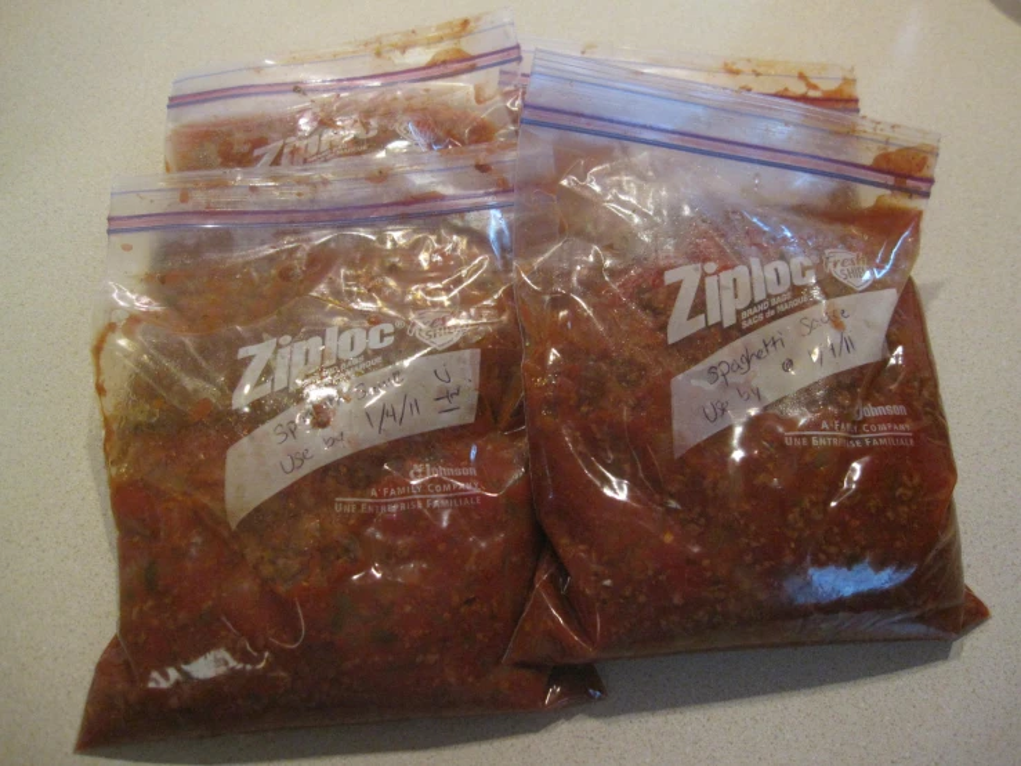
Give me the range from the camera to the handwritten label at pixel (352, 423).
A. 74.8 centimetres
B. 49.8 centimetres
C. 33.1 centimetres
C
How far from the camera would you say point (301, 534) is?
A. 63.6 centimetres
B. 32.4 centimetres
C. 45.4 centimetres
B
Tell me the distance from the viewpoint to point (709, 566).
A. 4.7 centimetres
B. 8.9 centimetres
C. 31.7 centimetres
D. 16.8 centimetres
C
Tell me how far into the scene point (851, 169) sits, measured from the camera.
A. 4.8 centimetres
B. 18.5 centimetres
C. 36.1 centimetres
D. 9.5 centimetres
C
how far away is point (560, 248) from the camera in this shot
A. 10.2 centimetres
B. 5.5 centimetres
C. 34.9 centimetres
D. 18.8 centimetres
C
